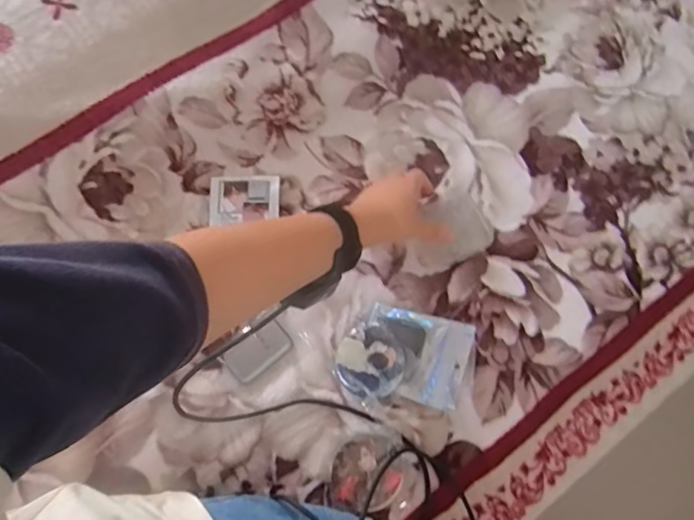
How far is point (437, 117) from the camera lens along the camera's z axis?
0.654 m

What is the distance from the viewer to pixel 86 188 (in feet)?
1.876

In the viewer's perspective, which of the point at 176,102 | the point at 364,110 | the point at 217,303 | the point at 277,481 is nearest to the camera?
the point at 217,303

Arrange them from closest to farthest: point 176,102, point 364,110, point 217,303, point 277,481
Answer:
point 217,303
point 277,481
point 176,102
point 364,110

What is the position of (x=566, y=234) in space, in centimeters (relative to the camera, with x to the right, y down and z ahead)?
(25.4, -3.0, 59.9)

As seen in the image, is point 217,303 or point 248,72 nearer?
point 217,303

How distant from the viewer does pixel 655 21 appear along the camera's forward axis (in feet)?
2.283

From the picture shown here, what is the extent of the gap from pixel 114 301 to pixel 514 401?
1.426 ft

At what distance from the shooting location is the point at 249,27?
0.623 meters

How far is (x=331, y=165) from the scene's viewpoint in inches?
24.87

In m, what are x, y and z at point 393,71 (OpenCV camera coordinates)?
(0.059, -0.239, 0.659)

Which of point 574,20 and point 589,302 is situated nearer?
point 589,302

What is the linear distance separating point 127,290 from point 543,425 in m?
0.462

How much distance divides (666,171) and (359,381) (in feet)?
1.461

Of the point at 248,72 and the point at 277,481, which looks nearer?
the point at 277,481

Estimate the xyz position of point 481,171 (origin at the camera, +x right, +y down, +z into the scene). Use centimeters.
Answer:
(16.3, -10.7, 62.9)

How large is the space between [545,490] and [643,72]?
532 millimetres

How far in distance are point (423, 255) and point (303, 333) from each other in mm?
163

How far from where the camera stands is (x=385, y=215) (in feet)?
1.625

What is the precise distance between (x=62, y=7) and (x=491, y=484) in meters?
0.696

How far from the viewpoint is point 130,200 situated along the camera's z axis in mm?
592

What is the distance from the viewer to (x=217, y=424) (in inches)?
20.91

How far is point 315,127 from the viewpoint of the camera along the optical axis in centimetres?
64.3
